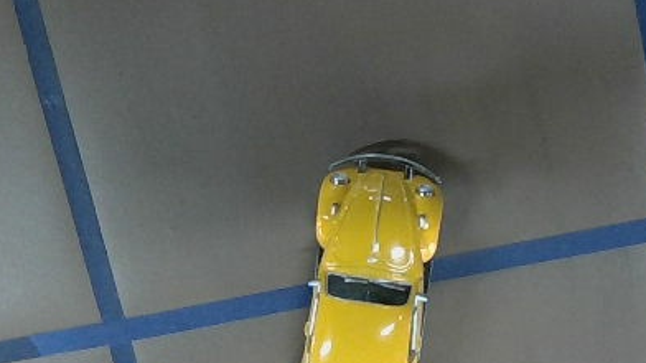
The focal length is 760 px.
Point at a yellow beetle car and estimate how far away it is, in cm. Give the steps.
Location: (379, 212)
Endpoints: (311, 293), (424, 307)
Apparent span = √((424 - 311)² + (307 - 293)²) = 114 px
Real span ≈ 4.3 cm
Distance = focal length · real span / apparent span = 760 · 4.3 / 114 = 28.7 cm
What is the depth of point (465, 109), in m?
0.30
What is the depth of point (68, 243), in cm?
31.5
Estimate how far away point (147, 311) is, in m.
0.32
